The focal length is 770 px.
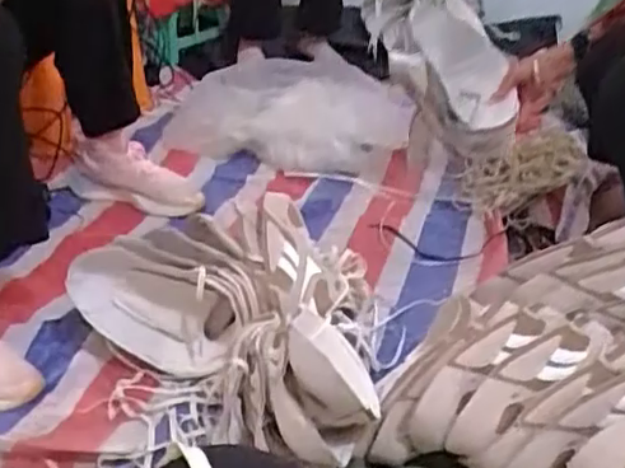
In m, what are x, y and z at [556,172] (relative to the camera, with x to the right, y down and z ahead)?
(0.460, -0.116, 1.477)

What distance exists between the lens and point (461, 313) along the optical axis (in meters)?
0.926

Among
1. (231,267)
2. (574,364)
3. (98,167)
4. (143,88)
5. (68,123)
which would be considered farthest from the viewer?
(143,88)

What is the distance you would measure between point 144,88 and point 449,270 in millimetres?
1267

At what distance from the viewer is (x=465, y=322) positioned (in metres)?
0.915

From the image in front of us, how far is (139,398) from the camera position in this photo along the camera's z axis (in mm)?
1015

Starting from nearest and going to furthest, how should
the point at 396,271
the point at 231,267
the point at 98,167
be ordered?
the point at 231,267 < the point at 396,271 < the point at 98,167

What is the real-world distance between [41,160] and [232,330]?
906 mm

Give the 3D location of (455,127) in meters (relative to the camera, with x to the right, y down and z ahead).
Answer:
(0.244, -0.183, 1.337)

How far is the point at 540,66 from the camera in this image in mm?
1391

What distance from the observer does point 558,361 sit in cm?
87.8

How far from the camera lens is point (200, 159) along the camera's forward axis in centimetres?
173.3

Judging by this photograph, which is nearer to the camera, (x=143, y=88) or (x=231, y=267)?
(x=231, y=267)

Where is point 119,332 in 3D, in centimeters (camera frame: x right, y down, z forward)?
(-27.5, 14.0, 108.1)

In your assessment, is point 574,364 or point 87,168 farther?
point 87,168

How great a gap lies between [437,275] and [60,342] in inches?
24.72

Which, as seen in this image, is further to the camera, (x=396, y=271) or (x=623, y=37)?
(x=396, y=271)

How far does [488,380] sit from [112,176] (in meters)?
0.921

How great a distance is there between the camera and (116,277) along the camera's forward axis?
3.365 feet

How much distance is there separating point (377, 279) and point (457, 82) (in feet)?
1.455

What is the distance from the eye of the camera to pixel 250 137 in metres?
1.676

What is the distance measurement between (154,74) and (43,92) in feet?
1.915

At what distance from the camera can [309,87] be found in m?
1.612
